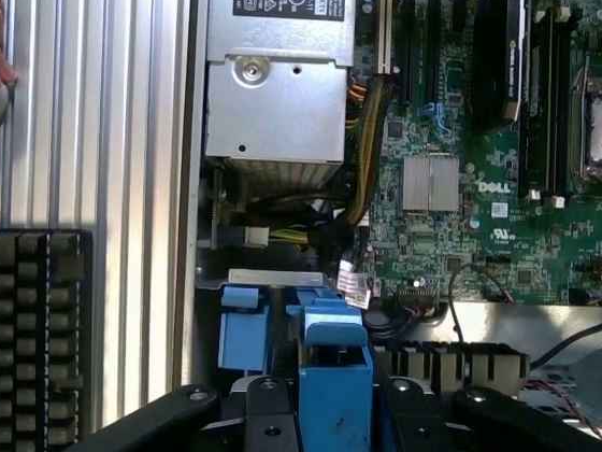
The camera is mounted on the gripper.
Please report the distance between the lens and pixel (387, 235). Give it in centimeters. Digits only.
34.2
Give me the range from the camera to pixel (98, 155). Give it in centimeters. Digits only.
35.7
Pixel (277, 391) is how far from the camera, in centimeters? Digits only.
10.4
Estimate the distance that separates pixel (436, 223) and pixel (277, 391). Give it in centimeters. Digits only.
26.9
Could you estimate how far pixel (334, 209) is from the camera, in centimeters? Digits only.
29.9
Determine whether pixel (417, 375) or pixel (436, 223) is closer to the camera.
pixel (417, 375)
